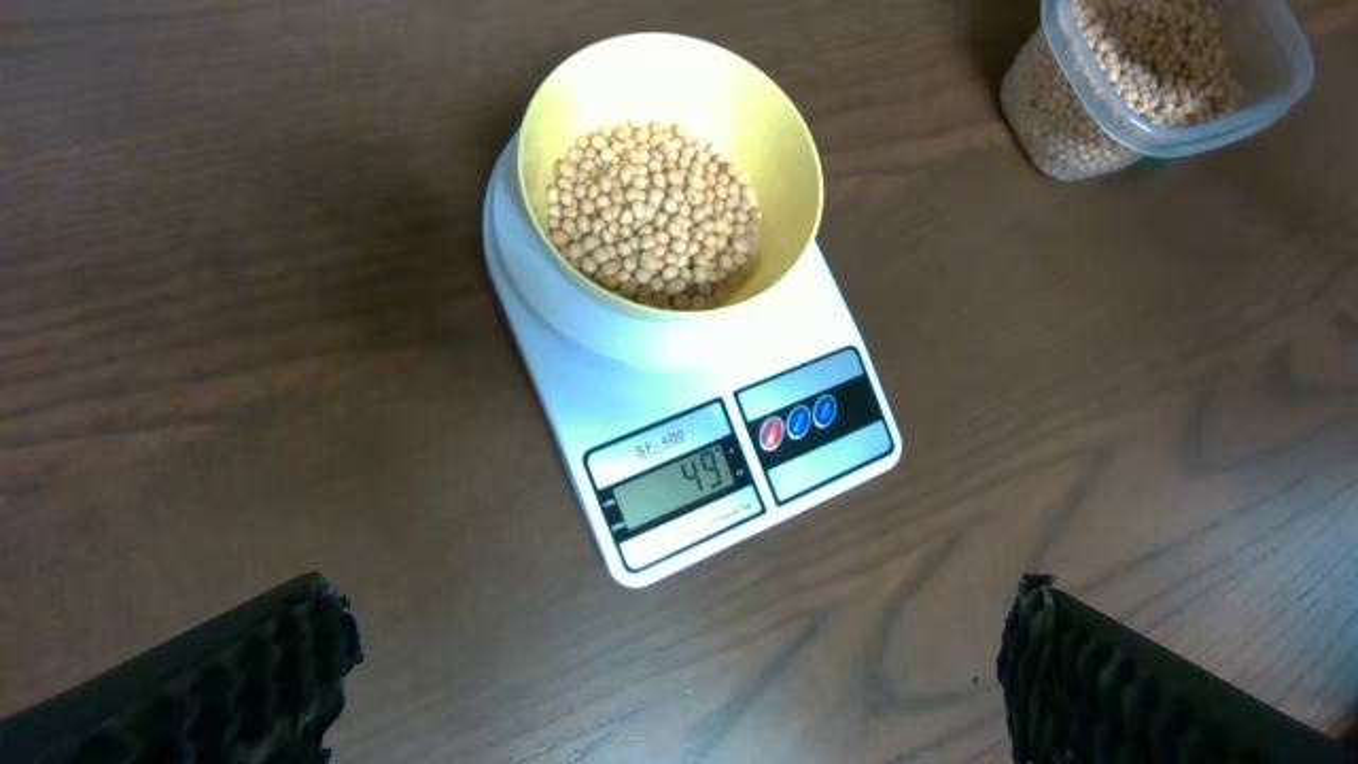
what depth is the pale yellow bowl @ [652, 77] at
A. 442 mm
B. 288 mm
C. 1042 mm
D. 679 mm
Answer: B
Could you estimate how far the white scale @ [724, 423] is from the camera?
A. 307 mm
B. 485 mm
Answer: A
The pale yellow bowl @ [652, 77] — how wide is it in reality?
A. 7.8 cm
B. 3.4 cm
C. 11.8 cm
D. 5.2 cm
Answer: C
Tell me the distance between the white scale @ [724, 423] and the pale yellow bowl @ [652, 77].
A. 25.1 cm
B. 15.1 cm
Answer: B
